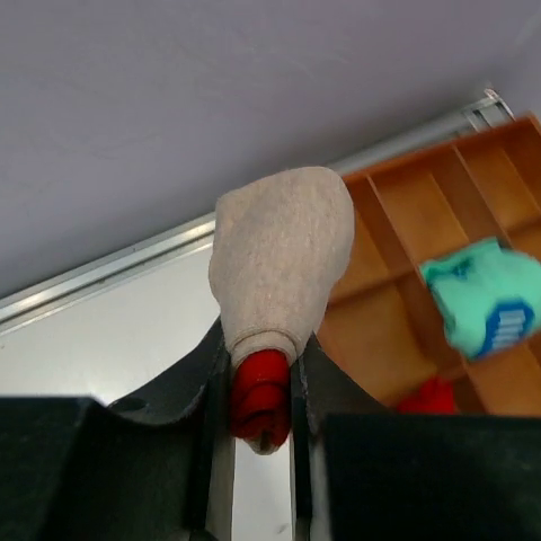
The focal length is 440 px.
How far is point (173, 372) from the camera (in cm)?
9.5
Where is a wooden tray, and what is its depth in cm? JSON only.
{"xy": [499, 183], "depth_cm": 41.7}
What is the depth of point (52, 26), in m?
0.19
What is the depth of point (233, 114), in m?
0.30
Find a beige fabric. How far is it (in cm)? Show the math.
Location: (284, 228)
Opposite edges: (208, 271), (348, 261)
Span in the image = √((348 − 208)² + (271 − 261)²) = 140 px
Actual span ≈ 4.2 cm
Distance from the camera = focal length × actual span / span in the image = 440 × 4.2 / 140 = 13.2 cm
